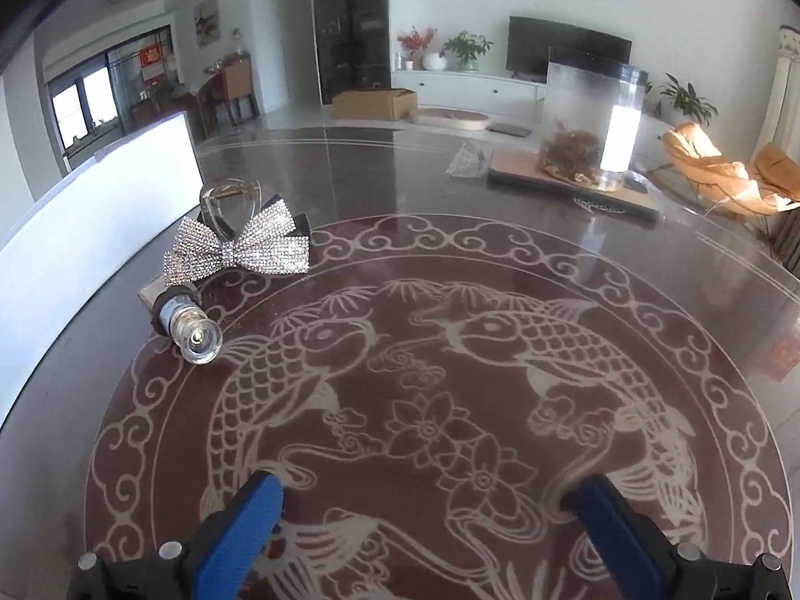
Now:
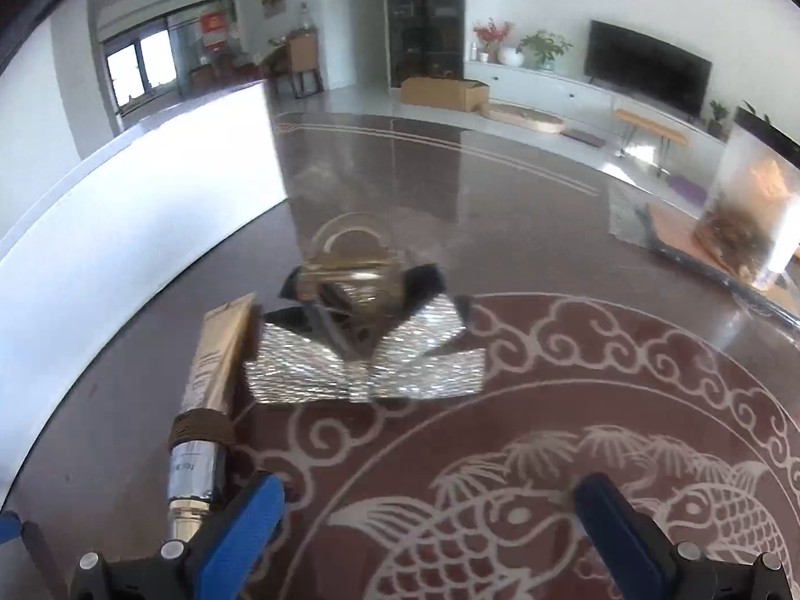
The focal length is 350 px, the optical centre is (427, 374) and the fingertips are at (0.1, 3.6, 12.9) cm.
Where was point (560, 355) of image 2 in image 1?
[375, 246]
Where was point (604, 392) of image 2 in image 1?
[407, 261]
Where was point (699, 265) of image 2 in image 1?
[531, 181]
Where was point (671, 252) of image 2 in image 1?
[501, 175]
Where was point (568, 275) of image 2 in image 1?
[402, 203]
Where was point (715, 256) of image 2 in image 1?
[551, 173]
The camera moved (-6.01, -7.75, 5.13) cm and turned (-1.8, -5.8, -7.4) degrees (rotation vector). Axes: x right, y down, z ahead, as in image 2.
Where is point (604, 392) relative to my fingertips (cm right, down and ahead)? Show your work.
Match in image 1: (407, 261)
Lens distortion: too large to triangulate
Depth ≈ 13.7 cm
Right of the camera ≈ 7.6 cm
Down from the camera ≈ 0.8 cm
From the fingertips = (right, down, depth) − fingertips = (7.6, 0.8, 13.7) − (0.1, 3.6, 12.9) = (7.5, -2.8, 0.8) cm
Would closing now pinch that exact spot? no
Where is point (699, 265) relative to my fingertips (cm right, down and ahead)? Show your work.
Match in image 1: (531, 181)
Lens distortion: too large to triangulate
Depth ≈ 18.3 cm
Right of the camera ≈ 19.3 cm
Down from the camera ≈ -7.7 cm
From the fingertips = (right, down, depth) − fingertips = (19.3, -7.7, 18.3) − (0.1, 3.6, 12.9) = (19.2, -11.3, 5.4) cm
Would closing now pinch that exact spot? no
